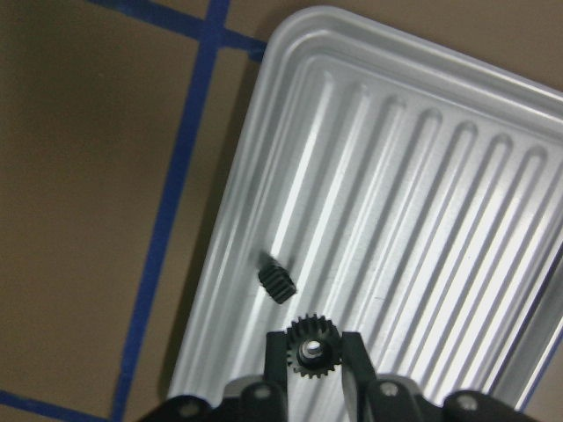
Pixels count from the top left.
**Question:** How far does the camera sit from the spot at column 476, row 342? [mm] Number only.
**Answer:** 241

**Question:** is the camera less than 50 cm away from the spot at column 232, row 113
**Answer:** Yes

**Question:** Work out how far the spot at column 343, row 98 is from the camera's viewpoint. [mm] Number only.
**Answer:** 210

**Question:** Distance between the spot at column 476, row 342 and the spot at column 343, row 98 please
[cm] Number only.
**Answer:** 16.2

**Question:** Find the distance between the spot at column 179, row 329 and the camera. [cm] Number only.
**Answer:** 23.9

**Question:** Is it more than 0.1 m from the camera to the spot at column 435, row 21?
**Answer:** Yes

